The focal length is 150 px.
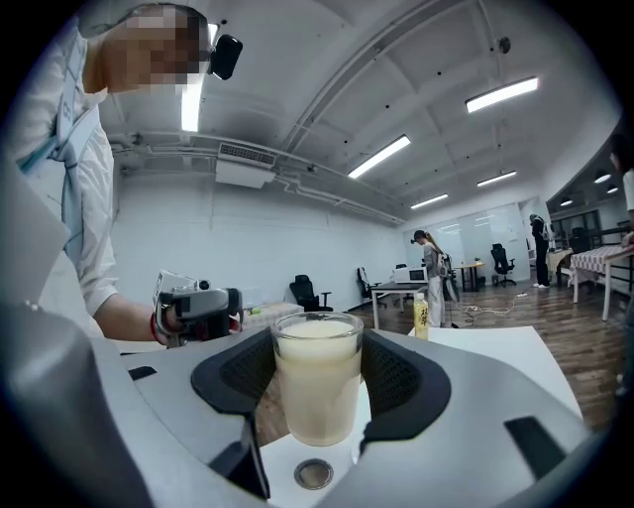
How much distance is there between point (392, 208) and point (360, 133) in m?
3.64

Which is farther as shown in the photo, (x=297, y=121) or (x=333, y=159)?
(x=333, y=159)

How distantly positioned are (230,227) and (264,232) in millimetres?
582

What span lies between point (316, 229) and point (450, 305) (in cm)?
335.7

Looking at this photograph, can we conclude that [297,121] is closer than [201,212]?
Yes

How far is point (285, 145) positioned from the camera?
201.7 cm

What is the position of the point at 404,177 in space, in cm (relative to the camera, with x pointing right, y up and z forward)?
(249.3, 227.6, 369.4)

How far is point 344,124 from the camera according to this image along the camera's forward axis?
2.02 metres

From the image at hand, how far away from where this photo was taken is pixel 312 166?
2.13 m

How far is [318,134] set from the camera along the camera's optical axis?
2199mm

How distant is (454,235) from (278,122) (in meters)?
5.41

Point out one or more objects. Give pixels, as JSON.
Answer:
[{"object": "cup", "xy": [317, 378]}]

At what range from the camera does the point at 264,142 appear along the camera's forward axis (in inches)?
79.37

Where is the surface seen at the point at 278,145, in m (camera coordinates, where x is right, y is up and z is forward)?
(-0.668, 1.853, 2.136)

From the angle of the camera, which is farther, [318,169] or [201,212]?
[318,169]

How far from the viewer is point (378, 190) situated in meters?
3.29

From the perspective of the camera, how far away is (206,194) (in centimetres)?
202.9

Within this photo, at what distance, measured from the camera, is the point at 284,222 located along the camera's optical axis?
9.265 feet
